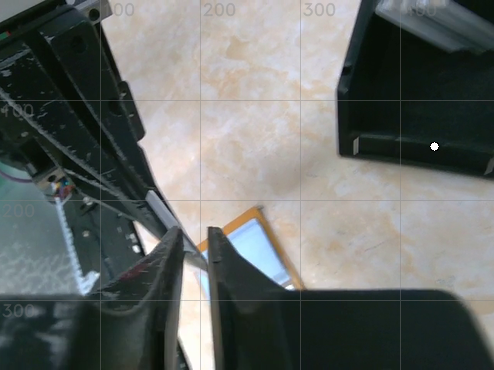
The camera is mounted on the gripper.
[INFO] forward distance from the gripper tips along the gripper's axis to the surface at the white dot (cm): 10
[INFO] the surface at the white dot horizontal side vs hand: right
